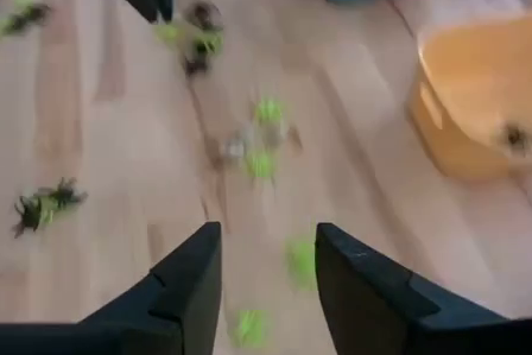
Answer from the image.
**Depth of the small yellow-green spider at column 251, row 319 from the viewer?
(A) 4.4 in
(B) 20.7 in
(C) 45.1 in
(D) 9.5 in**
D

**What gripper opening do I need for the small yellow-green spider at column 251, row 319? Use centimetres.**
1.9 cm

